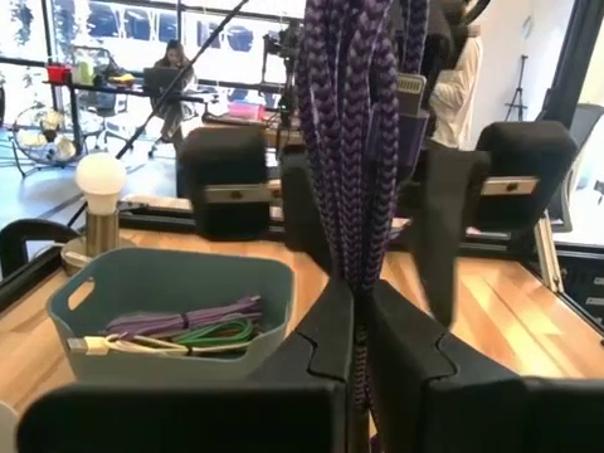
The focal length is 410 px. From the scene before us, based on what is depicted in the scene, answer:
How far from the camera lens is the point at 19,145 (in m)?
3.931

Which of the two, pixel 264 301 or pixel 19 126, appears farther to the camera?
pixel 19 126

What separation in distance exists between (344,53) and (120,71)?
4.276 m

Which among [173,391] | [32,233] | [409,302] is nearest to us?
[173,391]

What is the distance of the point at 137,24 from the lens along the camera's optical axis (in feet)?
13.116

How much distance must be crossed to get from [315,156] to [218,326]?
1.142ft

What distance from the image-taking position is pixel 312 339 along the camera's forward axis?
2.81 inches

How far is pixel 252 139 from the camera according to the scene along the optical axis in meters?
0.188

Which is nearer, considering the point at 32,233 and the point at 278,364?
the point at 278,364

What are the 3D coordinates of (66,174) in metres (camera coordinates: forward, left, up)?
(3.866, 2.180, 0.482)

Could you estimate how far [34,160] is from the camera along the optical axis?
154.90 inches

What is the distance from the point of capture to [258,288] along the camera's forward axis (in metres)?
0.460

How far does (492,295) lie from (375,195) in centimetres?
58.0

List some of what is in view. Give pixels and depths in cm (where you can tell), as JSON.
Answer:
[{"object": "teal bin", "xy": [170, 283], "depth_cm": 46.4}, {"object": "purple braided USB cable", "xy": [351, 140]}]

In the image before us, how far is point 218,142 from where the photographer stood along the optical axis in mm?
189

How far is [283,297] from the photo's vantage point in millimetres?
437

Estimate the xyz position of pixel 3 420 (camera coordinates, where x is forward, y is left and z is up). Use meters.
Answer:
(0.246, 0.176, -0.115)

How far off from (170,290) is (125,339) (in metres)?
0.134
